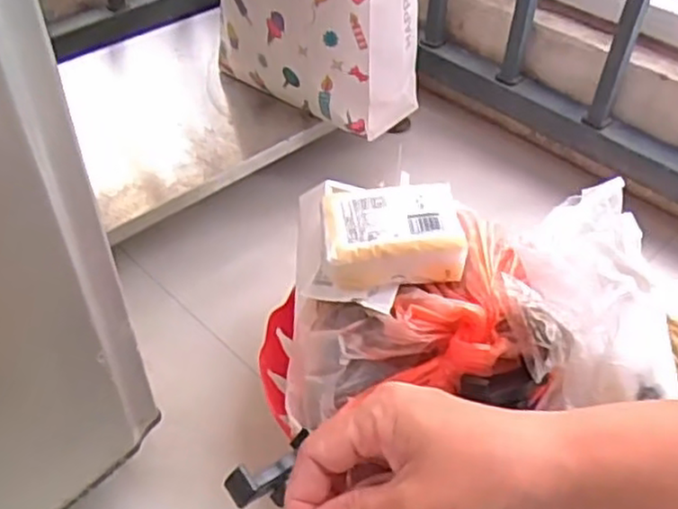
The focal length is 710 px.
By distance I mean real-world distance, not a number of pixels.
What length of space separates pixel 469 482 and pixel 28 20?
0.912ft

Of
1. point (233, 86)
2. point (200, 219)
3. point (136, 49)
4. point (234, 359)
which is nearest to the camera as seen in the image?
point (234, 359)

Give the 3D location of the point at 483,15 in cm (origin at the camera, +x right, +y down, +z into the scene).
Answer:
(19.1, -31.6, 93.7)

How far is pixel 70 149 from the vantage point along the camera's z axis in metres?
0.37

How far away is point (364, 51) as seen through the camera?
0.76m

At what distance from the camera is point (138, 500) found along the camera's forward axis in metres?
0.59

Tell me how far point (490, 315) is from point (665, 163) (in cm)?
38.3

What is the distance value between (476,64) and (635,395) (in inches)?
22.32

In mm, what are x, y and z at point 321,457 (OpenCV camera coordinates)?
(-7, 86, 300)

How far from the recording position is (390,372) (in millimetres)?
563

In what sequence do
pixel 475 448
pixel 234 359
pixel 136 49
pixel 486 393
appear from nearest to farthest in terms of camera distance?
1. pixel 475 448
2. pixel 486 393
3. pixel 234 359
4. pixel 136 49

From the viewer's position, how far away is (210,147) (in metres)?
0.82

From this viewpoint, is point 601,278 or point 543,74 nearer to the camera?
point 601,278

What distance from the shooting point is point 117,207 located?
2.464 feet

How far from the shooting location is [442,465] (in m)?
0.27

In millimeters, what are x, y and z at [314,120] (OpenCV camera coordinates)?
(-30, -164, 865)

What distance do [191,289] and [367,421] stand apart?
1.689ft

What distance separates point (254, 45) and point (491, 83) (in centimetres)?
31.1

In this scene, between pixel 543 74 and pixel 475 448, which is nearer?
pixel 475 448

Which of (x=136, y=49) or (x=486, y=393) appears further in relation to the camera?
(x=136, y=49)

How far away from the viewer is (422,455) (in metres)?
0.27

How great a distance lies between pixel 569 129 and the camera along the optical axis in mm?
859

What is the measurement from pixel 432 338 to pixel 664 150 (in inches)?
17.29
